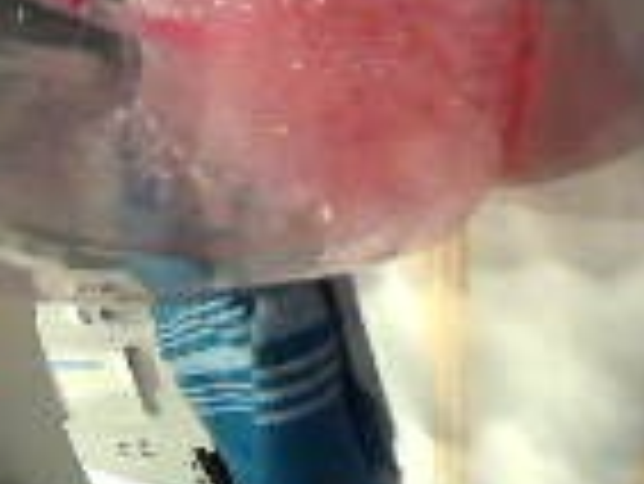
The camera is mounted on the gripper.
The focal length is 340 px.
Comparing how far pixel (427, 253) and pixel (532, 189) are from the camera, the nearer is pixel (532, 189).
The distance separating pixel (527, 61) and pixel (422, 285) is roughly 7.0 cm.
distance from pixel (596, 175) to pixel (427, 253) is roughly 5.2 cm
The scene depth at pixel (385, 280) is 11.9 cm.
The depth of pixel (422, 285) is 10.5 cm.
Pixel (385, 280) lies at a distance from pixel (532, 189) of about 6.1 cm.
The scene depth at pixel (513, 299) is 8.0 cm.
As far as I can tell, pixel (596, 175) is 5.4 cm from the camera.
